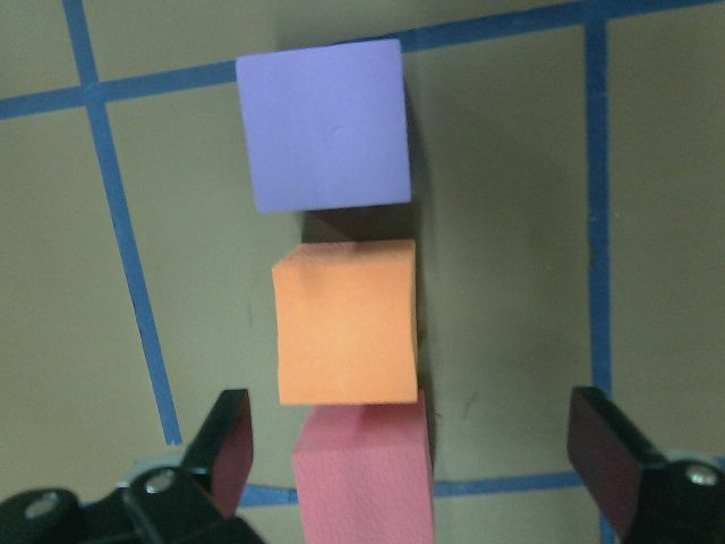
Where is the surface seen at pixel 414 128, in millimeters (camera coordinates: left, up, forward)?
(-20, 68, 254)

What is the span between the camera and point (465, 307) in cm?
27.2

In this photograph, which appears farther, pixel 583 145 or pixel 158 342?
pixel 158 342

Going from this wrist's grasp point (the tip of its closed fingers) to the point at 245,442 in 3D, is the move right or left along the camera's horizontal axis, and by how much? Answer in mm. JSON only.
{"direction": "left", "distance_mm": 44}

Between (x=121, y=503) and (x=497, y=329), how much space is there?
210 mm

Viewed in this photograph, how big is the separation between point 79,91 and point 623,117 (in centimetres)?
26.2

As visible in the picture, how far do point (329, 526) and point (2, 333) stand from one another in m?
0.211

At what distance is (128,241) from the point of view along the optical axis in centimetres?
27.7

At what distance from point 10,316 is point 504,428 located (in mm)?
279

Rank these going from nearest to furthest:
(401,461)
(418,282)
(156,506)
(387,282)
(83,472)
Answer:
(156,506)
(387,282)
(401,461)
(418,282)
(83,472)

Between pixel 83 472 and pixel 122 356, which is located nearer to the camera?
pixel 122 356

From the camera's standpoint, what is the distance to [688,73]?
0.239 m

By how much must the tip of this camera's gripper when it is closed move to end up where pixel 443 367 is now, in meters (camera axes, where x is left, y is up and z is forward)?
(-0.027, -0.013, 0.122)

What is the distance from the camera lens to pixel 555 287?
266mm

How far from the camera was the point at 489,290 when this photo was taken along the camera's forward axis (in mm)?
269

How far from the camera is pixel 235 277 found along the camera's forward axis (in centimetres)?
27.7

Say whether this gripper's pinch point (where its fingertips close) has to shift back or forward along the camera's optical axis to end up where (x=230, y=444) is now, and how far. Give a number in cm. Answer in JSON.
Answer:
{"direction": "back", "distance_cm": 3.6}

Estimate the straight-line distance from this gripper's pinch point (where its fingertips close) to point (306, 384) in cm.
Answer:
7.8

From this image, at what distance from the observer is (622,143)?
24.8cm

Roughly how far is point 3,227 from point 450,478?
27.8 cm

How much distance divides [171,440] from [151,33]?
0.711 feet

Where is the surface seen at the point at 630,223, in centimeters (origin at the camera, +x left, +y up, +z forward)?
(-12.5, 2.3, 25.6)

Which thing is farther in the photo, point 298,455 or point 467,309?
point 467,309

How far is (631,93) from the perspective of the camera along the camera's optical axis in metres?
0.242

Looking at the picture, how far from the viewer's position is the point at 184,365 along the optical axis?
0.292m

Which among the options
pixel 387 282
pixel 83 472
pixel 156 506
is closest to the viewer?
pixel 156 506

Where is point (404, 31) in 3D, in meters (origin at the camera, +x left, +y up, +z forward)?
(-0.015, 0.110, 0.244)
